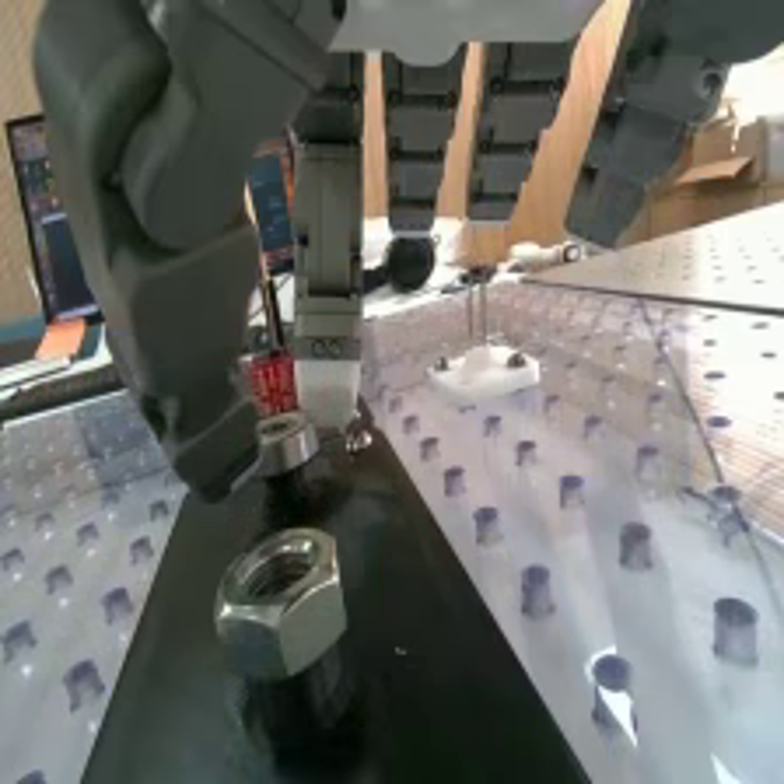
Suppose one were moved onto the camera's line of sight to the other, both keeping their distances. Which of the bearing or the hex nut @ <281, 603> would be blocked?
the bearing
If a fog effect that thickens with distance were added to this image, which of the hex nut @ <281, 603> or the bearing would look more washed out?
the bearing
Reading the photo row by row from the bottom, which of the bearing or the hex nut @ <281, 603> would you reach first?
the hex nut
